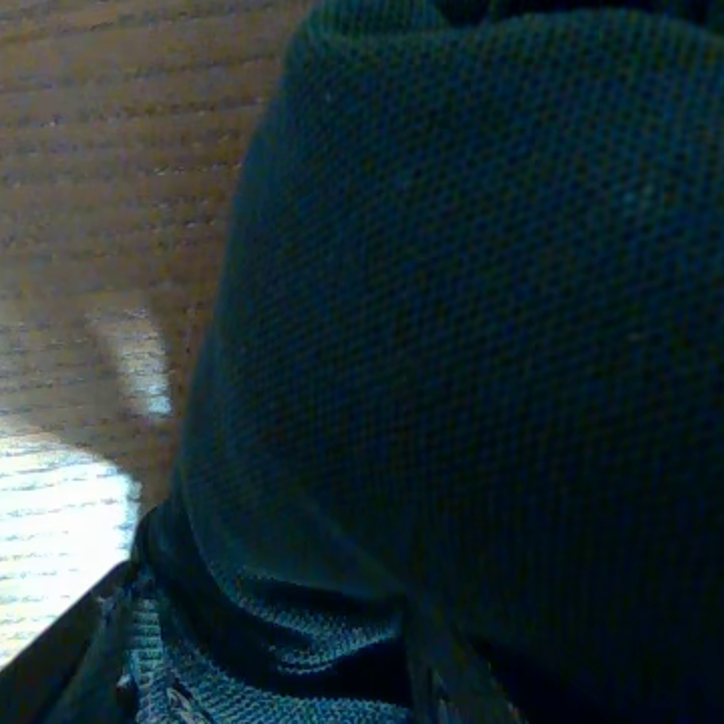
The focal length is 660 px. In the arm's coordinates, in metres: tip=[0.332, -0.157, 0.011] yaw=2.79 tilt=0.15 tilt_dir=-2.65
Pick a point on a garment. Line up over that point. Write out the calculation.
Garment: at (552, 429)
Going straight down, the gripper lands at: (275, 592)
Error right in the picture ≈ 0.024 m
Error up in the picture ≈ 0.037 m
Picture right, in the arm's axes = (cos(yaw), sin(yaw)) = (cos(2.79), sin(2.79)) = (-0.939, 0.344)
Picture up, in the arm's axes = (-sin(yaw), cos(yaw)) = (-0.344, -0.939)
Move = error right × picture right + error up × picture up = 0.024 × (-0.939, 0.344) + 0.037 × (-0.344, -0.939) = (-0.035, -0.026) m
Target = tip + move = (0.332, -0.157) + (-0.035, -0.026) = (0.297, -0.183) m
Length of the move = √((-0.035)² + (-0.026)²) = 0.044 m
Lined up already (within 0.02 m)? 0.044 ≥ 0.02, so no
